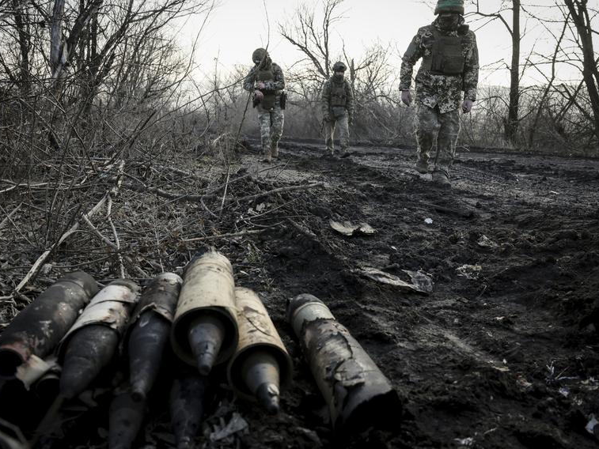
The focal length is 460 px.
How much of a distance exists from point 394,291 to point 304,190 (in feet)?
8.94

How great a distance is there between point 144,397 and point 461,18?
668cm

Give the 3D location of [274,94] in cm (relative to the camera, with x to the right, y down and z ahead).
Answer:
(-53, -272, 962)

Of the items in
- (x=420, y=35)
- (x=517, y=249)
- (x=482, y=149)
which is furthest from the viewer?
(x=482, y=149)

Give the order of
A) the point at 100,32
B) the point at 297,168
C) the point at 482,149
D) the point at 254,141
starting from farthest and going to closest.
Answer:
the point at 254,141
the point at 482,149
the point at 297,168
the point at 100,32

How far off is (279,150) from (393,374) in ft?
36.1

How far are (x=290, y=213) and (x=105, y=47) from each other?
9.24 feet

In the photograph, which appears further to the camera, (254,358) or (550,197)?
(550,197)

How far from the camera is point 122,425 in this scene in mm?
1559

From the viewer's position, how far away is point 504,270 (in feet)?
11.0

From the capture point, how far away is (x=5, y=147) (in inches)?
150

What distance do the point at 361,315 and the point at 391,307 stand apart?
27cm

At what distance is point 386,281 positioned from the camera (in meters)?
3.25

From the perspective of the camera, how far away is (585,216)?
452 cm

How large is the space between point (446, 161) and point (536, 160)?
374cm

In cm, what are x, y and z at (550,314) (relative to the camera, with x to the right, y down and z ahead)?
(150, 54, 275)

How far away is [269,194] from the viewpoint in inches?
203

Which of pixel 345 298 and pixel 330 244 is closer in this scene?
pixel 345 298

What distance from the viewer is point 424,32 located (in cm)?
662

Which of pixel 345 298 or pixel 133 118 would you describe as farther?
pixel 133 118

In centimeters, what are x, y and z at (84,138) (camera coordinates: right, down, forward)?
(-207, -83, 442)

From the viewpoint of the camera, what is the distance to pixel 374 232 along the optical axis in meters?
4.45

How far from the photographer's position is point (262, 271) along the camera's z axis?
3.50m
